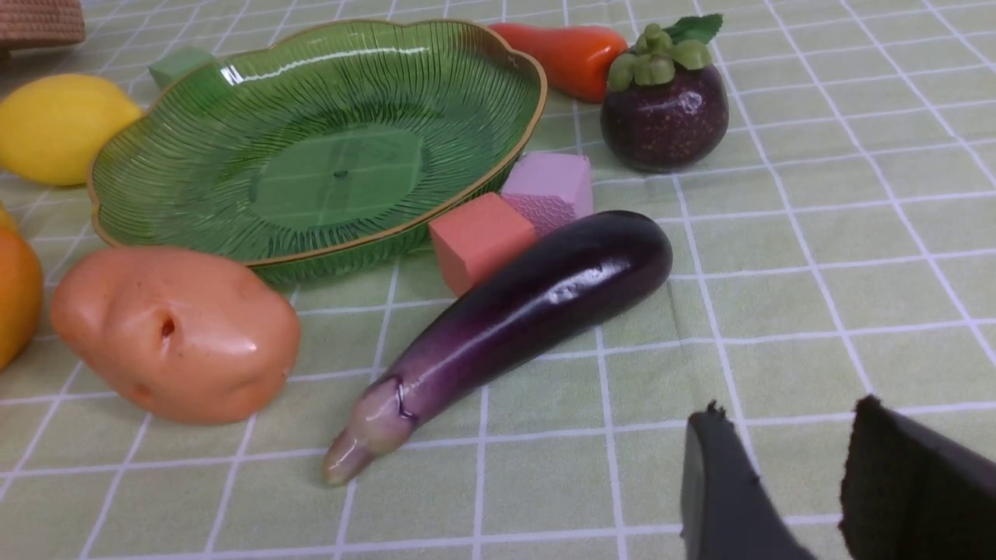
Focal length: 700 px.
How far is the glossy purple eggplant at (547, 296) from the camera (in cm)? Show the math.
Actual size ≈ 14.6 cm
Opposite edges: (351, 417), (659, 228)
Size in pixels = √((659 - 351)² + (417 - 228)²) = 361 px
Depth = focal length × actual size / size in pixels = 700 × 14.6 / 361 = 28.3 cm
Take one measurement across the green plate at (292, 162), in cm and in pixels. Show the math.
Actual size ≈ 23.9 cm
Opposite edges: (95, 230), (545, 77)
Size in pixels = √((545 - 95)² + (230 - 77)²) = 475 px
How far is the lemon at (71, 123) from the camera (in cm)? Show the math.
Actual size ≈ 6.7 cm
Opposite edges: (71, 74), (71, 185)
Size in pixels = 185 - 74 = 111 px
Depth = focal length × actual size / size in pixels = 700 × 6.7 / 111 = 42.3 cm
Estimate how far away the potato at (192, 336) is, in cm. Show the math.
Actual size ≈ 9.0 cm
Opposite edges: (67, 274), (284, 382)
Size in pixels = √((284 - 67)² + (382 - 274)²) = 242 px
Depth = focal length × actual size / size in pixels = 700 × 9.0 / 242 = 26.0 cm
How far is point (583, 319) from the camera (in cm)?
28.0
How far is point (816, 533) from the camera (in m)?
0.226
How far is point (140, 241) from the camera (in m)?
0.351
